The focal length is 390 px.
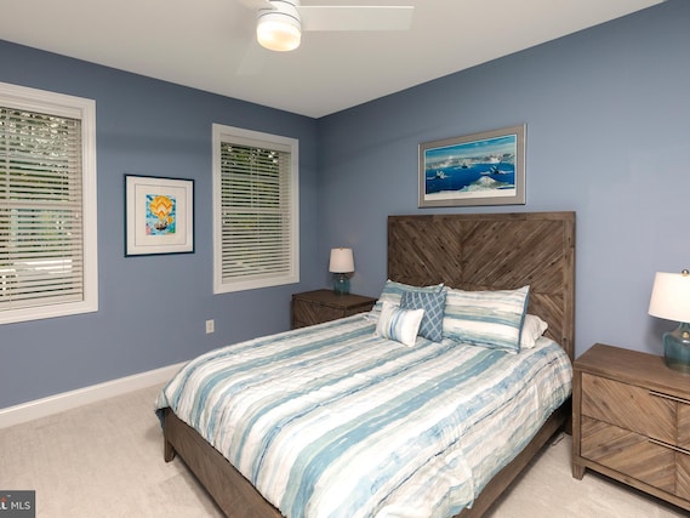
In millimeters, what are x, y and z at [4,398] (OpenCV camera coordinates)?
(-2452, 1002, 2768)

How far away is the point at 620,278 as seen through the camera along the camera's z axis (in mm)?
2551

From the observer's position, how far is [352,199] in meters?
4.30

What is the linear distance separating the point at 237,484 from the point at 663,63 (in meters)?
3.27

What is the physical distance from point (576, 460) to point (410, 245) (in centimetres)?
202

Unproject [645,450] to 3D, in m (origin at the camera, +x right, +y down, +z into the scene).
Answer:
(1.54, 0.98, 2.02)

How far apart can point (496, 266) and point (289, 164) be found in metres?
2.60

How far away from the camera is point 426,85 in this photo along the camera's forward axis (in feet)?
11.6

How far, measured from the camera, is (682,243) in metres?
2.32

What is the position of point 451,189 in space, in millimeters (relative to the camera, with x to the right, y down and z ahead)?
(917, -596, 3367)

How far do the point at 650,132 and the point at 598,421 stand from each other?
1.74 metres

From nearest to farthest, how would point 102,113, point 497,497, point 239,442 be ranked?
1. point 239,442
2. point 497,497
3. point 102,113

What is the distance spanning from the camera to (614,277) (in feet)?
8.46

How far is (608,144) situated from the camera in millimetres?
2570

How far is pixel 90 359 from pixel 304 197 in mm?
2691

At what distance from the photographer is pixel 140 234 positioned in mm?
3354

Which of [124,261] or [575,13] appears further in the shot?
[124,261]

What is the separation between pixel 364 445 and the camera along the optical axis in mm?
1450

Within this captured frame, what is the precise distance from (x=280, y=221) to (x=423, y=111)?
1.96 metres

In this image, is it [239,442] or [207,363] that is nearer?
[239,442]

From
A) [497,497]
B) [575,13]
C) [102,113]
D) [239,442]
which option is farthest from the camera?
[102,113]

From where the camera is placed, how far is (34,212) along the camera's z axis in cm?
288

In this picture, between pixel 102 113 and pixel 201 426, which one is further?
pixel 102 113
